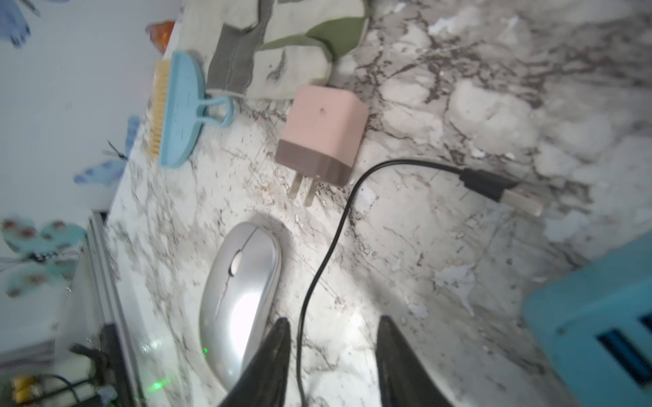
What offset, measured in the gripper's frame, separates the fingertips from the blue power strip?
A: right 6.8 centimetres, then up 3.6 centimetres, then back 2.1 centimetres B: right 6.8 centimetres, then down 3.6 centimetres, then back 2.1 centimetres C: left 6.8 centimetres, then down 3.6 centimetres, then back 2.1 centimetres D: left 6.8 centimetres, then up 3.6 centimetres, then back 2.1 centimetres
-> A: right 6.8 centimetres, then up 3.6 centimetres, then back 2.1 centimetres
The grey wireless mouse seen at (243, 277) - right of the hand or not?
A: Yes B: No
-> B: No
Estimate how far from the lens the grey wireless mouse is.
A: 27.0 centimetres B: 14.6 centimetres
-> B: 14.6 centimetres
